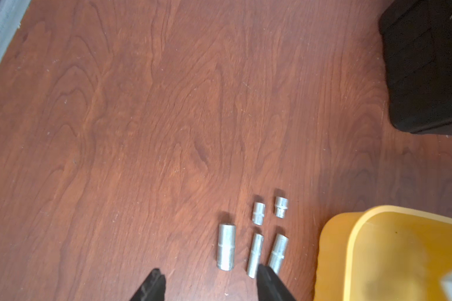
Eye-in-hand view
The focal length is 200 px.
Input: Where is the box seen at x=391, y=255 left-right relative to the gripper fingers, and how far in cm? Answer in a sentence.
Output: I'd say 23.2 centimetres right.
